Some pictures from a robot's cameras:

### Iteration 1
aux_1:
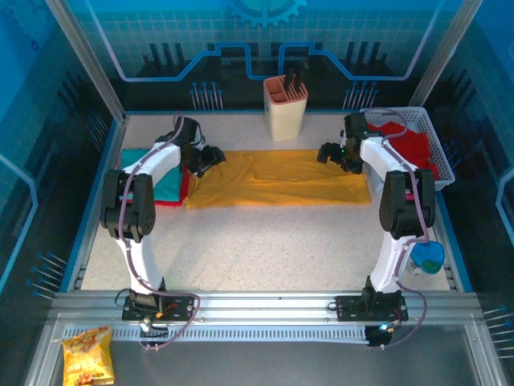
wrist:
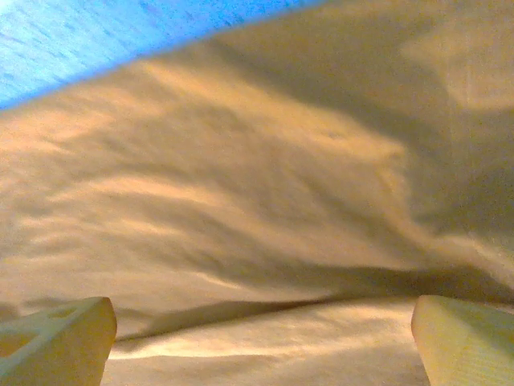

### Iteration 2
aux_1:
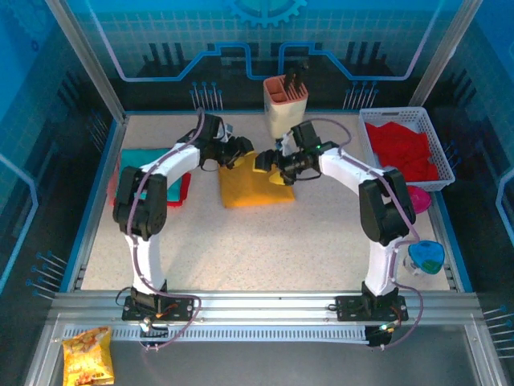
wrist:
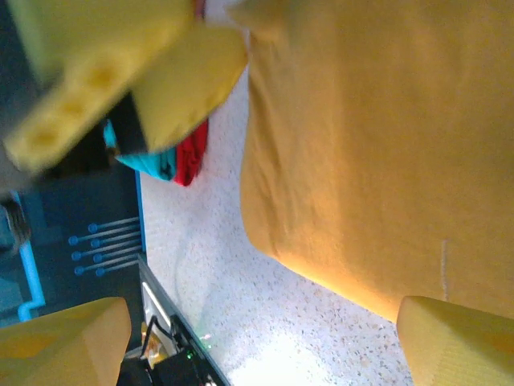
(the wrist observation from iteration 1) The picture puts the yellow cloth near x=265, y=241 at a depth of 15.6 centimetres.
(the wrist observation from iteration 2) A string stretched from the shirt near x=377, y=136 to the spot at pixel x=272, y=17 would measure 11.0 centimetres.
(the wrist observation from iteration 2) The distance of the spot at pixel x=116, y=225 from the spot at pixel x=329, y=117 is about 60.9 centimetres.
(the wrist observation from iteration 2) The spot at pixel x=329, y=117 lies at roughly 18.6 centimetres from the camera.
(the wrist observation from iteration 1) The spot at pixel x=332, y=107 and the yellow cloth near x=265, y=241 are 7.1 centimetres apart.
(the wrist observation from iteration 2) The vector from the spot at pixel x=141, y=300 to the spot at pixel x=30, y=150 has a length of 78.3 centimetres.
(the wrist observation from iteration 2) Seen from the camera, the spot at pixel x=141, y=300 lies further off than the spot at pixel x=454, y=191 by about 63.2 centimetres.
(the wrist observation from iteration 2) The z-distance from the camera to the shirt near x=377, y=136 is 16.7 centimetres.
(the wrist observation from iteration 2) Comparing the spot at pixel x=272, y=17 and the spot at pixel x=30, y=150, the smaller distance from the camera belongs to the spot at pixel x=30, y=150.
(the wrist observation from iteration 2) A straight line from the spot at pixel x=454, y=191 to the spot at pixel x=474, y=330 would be 9.5 centimetres long.
